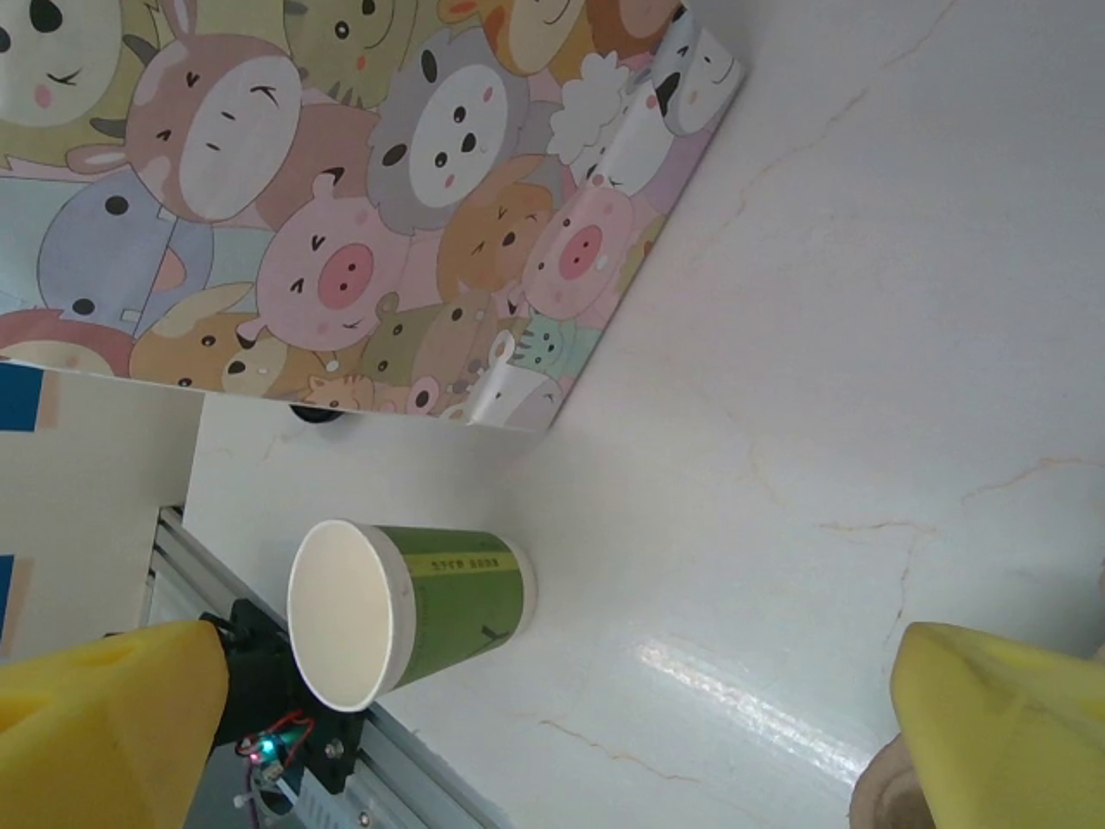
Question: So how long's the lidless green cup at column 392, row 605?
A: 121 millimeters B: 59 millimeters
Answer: A

